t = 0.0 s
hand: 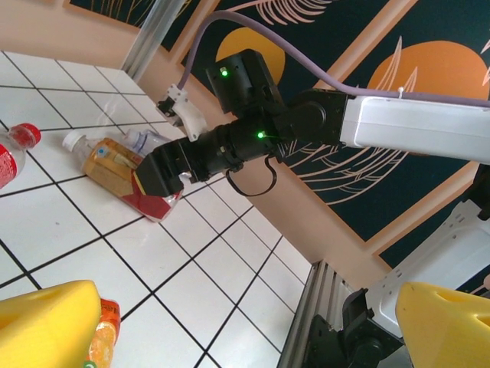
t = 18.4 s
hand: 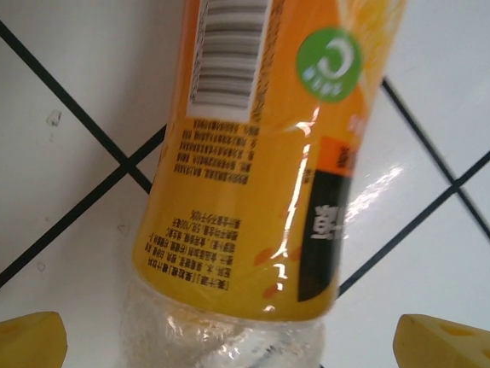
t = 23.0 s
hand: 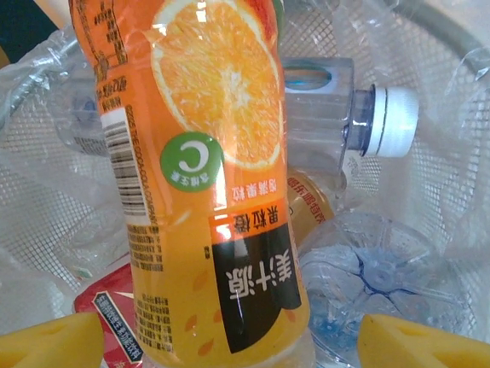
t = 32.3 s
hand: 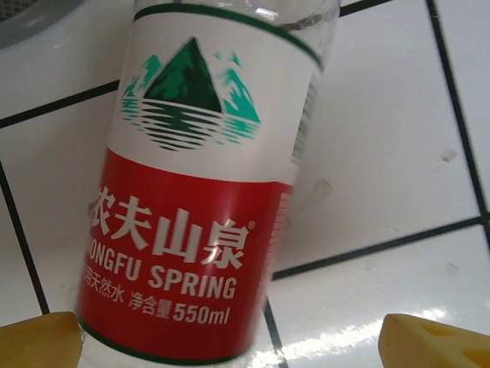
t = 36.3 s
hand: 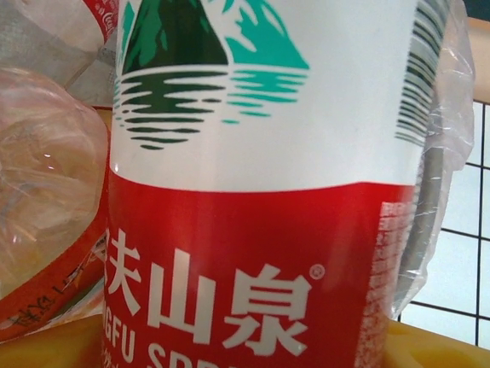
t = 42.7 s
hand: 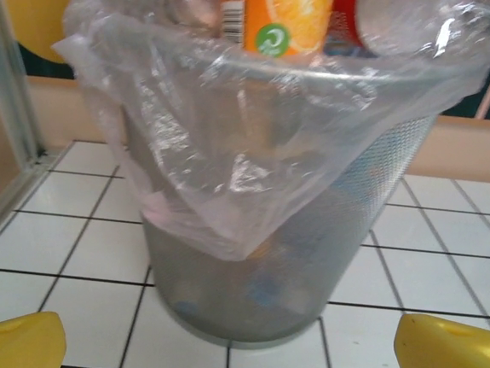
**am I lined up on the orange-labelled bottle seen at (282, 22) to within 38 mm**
Nope.

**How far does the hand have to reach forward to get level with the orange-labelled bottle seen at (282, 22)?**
114 mm.

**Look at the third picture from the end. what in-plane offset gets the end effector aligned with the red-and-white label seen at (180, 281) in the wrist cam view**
13 mm to the left, then 17 mm up.

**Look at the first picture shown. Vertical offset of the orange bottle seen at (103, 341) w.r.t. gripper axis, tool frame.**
160 mm down.

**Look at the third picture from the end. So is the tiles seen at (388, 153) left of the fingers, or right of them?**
Right.

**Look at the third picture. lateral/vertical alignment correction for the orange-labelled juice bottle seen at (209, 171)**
5 mm to the left, then 46 mm up.

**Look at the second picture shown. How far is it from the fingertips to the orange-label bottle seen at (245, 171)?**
46 mm.

